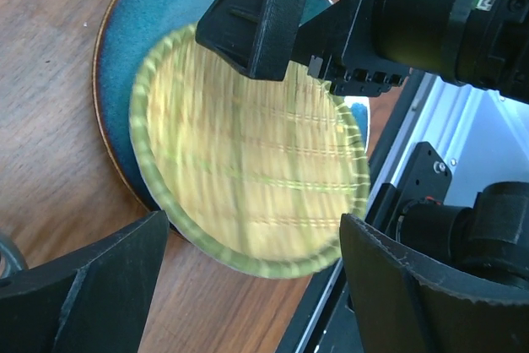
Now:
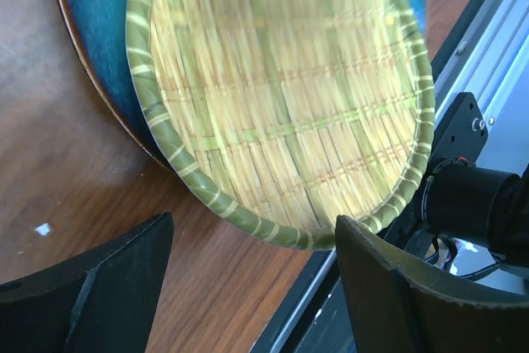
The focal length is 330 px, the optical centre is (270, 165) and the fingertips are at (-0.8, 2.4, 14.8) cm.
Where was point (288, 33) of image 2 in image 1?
[256, 114]
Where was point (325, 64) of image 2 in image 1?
[281, 143]
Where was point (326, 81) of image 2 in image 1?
[279, 154]
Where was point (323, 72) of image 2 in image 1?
[278, 147]
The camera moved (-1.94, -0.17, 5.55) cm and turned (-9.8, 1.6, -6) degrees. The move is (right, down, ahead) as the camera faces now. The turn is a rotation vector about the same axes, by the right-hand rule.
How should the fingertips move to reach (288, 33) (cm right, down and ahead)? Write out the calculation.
Same point in image 1: (256, 114)
Lens distortion: small
Without the rotation = (256, 114) rotated by (9.8, -1.6, 6) degrees = (255, 52)
Parallax in x = 255 - 288 = -33 px
Pixels from centre = 255 - 270 = -15 px
Depth = (focal length · move right - pixels from centre · move ahead) / parallax = (330 · (-1.94) - (-15) · 5.55) / (-33) = (-640.2 - (-83.25)) / (-33) = -556.95 / (-33) = 16.9 cm
Right of the camera = (x - centre x) · depth / focal length = (288 - 270) · 16.9 / 330 = 0.9 cm
Down from the camera = (y - centre y) · depth / focal length = (33 - 165) · 16.9 / 330 = -6.8 cm
From the fingertips = (right, down, depth) - fingertips = (0.9, -6.8, 16.9) - (-0.8, 2.4, 14.8) = (1.7, -9.2, 2.1) cm
Between the fingers? no
